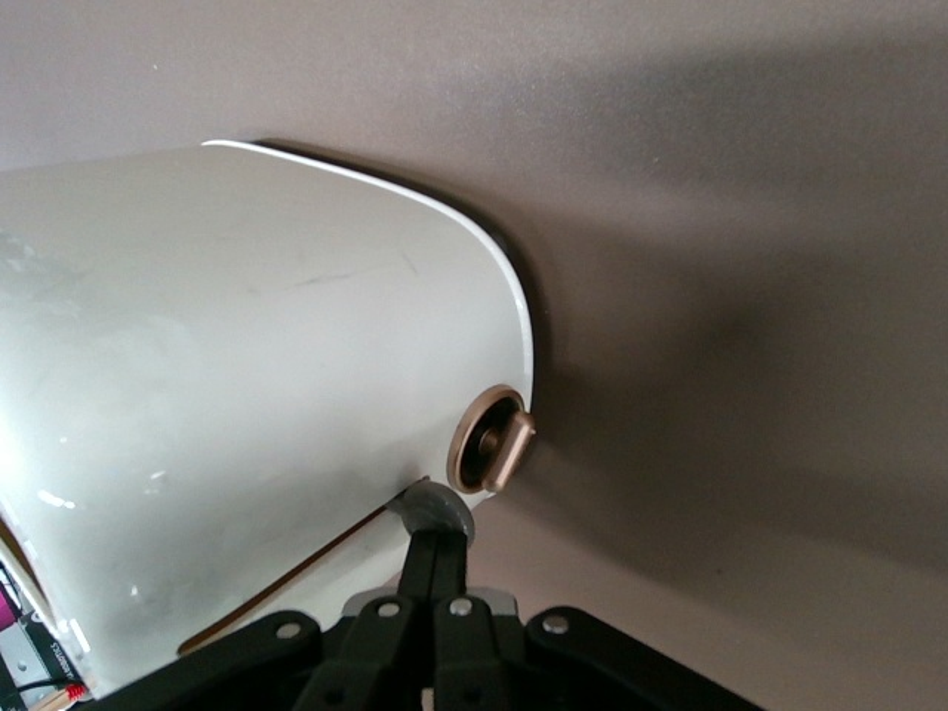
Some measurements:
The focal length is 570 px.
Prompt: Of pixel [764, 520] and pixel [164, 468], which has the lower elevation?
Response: It's pixel [764, 520].

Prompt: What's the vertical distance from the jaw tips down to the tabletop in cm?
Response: The drop is 8.9 centimetres.

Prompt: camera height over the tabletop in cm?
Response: The camera is at 17.3 centimetres.

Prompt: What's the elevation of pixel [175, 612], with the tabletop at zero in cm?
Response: Its height is 14.8 centimetres.

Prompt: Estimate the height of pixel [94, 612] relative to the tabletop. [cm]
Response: Its height is 16.0 centimetres.

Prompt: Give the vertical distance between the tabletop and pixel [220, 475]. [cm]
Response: Its height is 13.2 centimetres.

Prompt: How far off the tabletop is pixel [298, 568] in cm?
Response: Its height is 12.0 centimetres.

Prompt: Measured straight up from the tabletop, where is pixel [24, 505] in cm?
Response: Its height is 16.1 centimetres.

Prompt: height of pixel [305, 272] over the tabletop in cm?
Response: It's 8.6 centimetres up.

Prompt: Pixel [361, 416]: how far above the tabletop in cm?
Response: It's 9.4 centimetres up.

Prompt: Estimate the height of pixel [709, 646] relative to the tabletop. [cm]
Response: It's 0.0 centimetres up.

